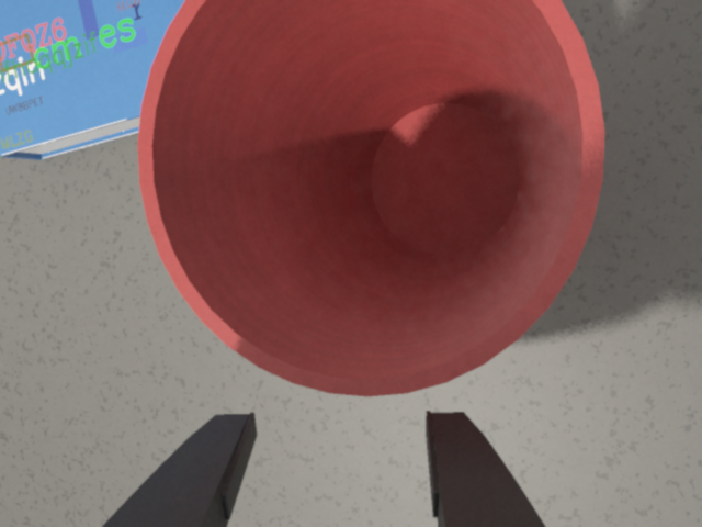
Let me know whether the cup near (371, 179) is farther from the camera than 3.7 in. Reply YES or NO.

YES.

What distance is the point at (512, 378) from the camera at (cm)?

It's 18.7 cm away.

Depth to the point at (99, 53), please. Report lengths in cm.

Close to 20.2 cm.

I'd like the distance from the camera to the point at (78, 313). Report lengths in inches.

9.5 in, roughly.

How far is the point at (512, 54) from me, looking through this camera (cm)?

Roughly 10.8 cm.

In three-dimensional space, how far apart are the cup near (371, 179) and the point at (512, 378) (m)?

0.082 m

